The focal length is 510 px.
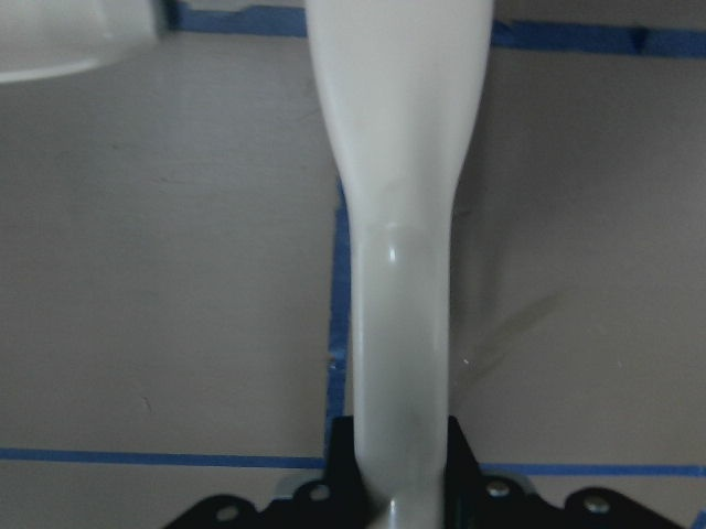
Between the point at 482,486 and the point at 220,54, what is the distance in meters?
0.167

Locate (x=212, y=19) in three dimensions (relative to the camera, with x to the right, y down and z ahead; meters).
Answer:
(-0.051, -0.088, 0.183)

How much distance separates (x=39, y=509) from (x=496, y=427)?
0.276 metres

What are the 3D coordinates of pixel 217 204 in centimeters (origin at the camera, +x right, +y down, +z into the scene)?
(-5.7, -2.6, 21.5)

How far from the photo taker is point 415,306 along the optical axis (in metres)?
0.140

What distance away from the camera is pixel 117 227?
219mm

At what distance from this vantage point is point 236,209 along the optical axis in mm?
216

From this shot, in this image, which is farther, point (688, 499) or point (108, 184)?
point (688, 499)

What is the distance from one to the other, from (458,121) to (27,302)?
0.211 metres

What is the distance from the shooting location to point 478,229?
22.2cm

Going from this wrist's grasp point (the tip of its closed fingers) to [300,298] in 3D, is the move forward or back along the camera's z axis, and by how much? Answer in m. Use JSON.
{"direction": "forward", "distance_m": 0.076}

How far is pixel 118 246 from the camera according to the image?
22.3 cm

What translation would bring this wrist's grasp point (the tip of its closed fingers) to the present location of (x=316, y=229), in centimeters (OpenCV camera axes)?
(-2.9, -7.3, 6.1)

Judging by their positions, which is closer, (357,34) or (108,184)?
(357,34)

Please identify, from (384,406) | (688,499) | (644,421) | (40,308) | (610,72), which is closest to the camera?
(384,406)

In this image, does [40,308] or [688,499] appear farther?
[688,499]

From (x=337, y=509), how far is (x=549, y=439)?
21.6cm

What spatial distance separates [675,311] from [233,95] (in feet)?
0.730

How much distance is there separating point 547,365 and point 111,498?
26.1 cm

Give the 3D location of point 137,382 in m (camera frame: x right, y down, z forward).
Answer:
(-0.109, 0.059, 0.258)

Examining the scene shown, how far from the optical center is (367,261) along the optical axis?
0.467 ft

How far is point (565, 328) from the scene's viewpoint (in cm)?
24.8

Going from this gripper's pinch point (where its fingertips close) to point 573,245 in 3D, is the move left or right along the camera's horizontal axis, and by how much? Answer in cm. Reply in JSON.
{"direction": "right", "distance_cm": 8.4}

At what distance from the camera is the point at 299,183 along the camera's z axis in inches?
8.35

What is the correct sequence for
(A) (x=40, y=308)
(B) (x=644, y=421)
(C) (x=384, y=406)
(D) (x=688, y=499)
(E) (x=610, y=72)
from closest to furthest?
(C) (x=384, y=406)
(E) (x=610, y=72)
(A) (x=40, y=308)
(B) (x=644, y=421)
(D) (x=688, y=499)

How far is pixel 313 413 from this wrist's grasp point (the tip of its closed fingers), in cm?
11.9

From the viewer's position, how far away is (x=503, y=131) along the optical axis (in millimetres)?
201
